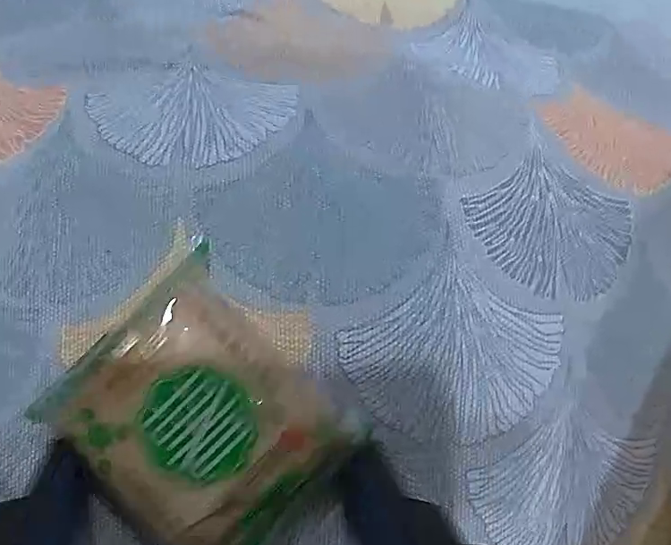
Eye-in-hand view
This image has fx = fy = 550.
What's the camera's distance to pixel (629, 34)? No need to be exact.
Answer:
Roughly 0.19m.
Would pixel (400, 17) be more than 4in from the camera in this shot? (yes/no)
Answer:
Yes.
